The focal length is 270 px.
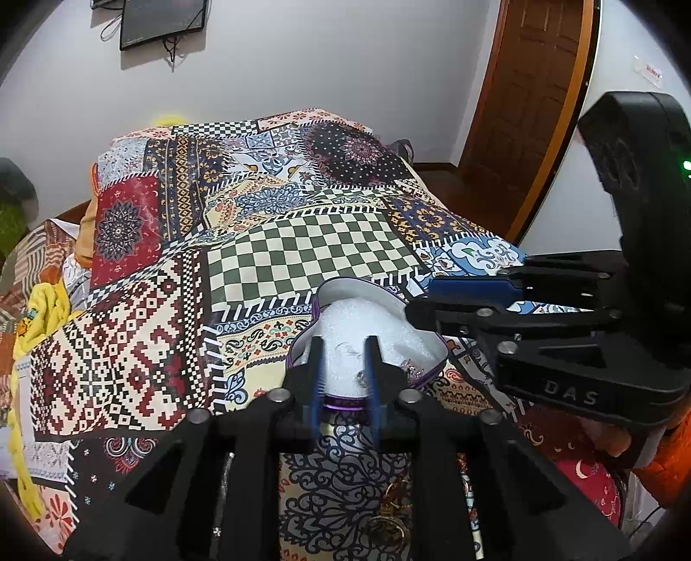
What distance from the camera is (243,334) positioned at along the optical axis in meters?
0.186

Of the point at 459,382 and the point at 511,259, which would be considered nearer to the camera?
the point at 459,382

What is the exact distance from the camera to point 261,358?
16.7 cm

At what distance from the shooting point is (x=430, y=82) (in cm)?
136.7

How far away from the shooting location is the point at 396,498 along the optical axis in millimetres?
106

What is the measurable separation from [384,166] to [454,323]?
579mm

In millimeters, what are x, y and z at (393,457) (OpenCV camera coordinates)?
(28, 105, 128)

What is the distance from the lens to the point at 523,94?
116.9cm

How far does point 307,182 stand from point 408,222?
0.275 metres

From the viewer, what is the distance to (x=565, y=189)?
2.643ft

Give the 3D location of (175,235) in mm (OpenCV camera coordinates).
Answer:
(-295, -74, 387)

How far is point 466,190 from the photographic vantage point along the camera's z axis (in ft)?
6.241

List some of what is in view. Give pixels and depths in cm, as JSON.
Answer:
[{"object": "patterned bedspread", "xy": [302, 246], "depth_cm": 25.4}, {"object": "wooden door", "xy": [535, 95], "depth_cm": 109.1}, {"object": "heart-shaped purple jewelry box", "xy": [372, 327], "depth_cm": 17.9}]

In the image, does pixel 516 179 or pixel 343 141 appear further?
pixel 516 179

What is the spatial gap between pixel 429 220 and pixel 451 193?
1.715 meters

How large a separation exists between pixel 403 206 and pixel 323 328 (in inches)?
9.29

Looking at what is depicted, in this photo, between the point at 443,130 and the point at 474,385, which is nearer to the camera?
the point at 474,385

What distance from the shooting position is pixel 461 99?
5.149ft
